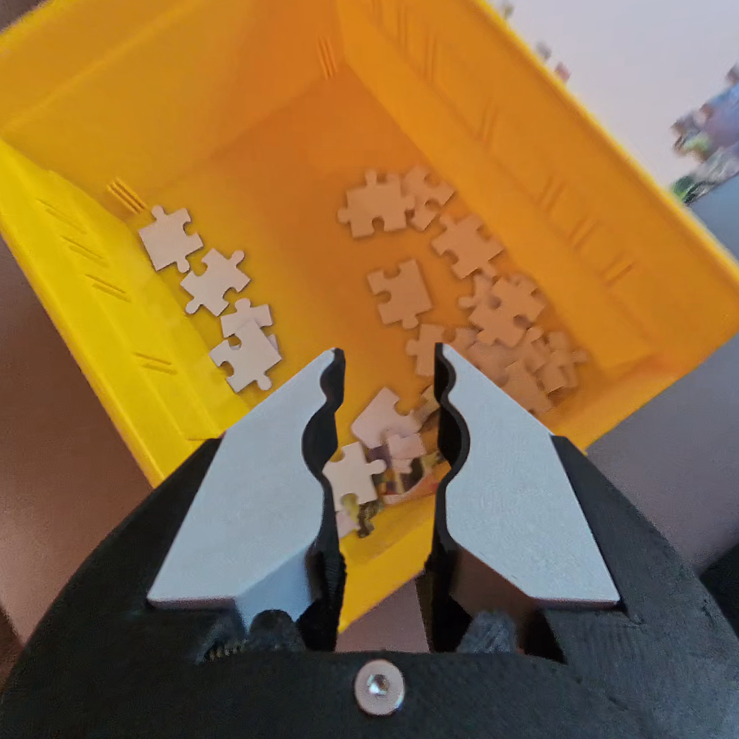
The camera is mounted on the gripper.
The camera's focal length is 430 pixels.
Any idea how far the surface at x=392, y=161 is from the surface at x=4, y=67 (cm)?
19.2

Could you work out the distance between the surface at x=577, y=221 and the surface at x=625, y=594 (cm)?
17.8

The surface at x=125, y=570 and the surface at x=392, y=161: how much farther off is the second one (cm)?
21.1

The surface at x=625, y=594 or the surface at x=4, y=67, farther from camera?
surface at x=4, y=67

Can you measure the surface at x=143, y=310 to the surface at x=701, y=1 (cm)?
39.4

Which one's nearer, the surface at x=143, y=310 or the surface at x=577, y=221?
surface at x=577, y=221

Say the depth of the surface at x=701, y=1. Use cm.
27.6

